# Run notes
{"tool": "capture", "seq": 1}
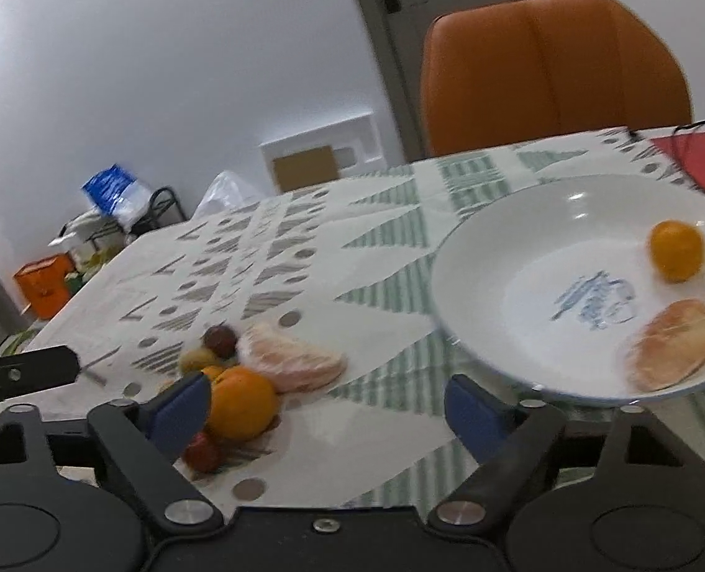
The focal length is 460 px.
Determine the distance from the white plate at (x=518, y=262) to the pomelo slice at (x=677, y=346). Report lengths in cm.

Roughly 13 cm in a straight line.

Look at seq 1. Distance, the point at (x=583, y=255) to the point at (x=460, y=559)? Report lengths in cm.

It comes to 27 cm.

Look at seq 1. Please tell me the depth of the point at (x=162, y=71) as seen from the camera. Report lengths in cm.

It's about 160 cm away.

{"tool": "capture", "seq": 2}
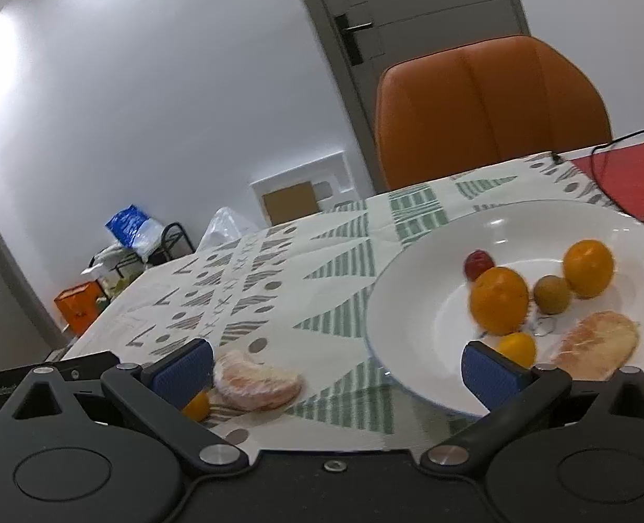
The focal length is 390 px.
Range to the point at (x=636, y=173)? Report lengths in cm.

It's roughly 32 cm from the lens.

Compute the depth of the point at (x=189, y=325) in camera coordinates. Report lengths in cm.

That's 39 cm.

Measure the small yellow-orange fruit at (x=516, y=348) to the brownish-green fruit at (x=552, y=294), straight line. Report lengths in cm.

Best guess: 5 cm.

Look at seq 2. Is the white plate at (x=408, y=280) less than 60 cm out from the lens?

Yes

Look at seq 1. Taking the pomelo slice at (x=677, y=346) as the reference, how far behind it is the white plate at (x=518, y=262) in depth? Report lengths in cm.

Roughly 11 cm farther from the camera.

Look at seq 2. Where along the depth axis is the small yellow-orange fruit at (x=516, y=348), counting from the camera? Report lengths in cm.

It's 18 cm away.

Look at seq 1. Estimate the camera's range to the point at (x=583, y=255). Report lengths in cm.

I'd say 28 cm.

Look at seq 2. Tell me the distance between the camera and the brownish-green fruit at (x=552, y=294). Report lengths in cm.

21 cm from the camera.

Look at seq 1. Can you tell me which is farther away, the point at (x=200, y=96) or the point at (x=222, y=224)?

The point at (x=200, y=96) lies farther out.

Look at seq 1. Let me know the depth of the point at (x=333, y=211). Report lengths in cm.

Approximately 47 cm.

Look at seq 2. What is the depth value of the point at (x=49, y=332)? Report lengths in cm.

I'd say 223 cm.

